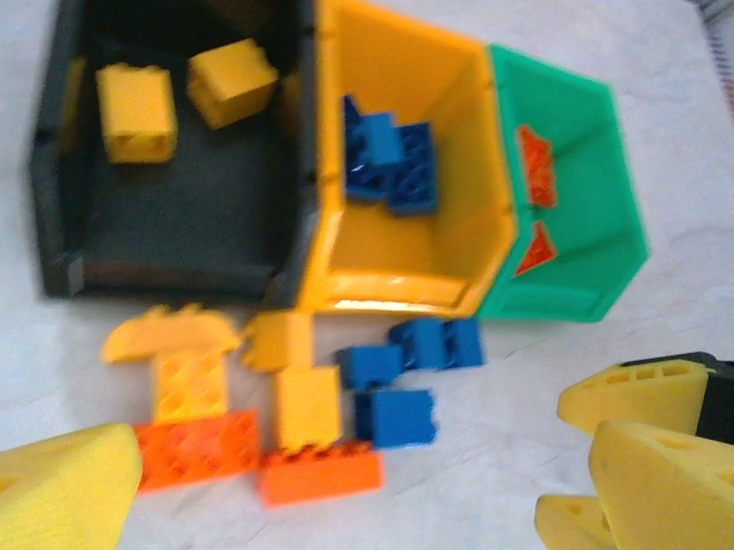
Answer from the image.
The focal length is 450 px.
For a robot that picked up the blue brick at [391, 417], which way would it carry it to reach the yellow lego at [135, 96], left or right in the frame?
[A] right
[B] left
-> [B] left
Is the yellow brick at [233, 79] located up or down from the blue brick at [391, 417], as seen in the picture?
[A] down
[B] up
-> [B] up
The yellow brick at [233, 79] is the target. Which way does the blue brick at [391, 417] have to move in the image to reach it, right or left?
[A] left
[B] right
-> [A] left
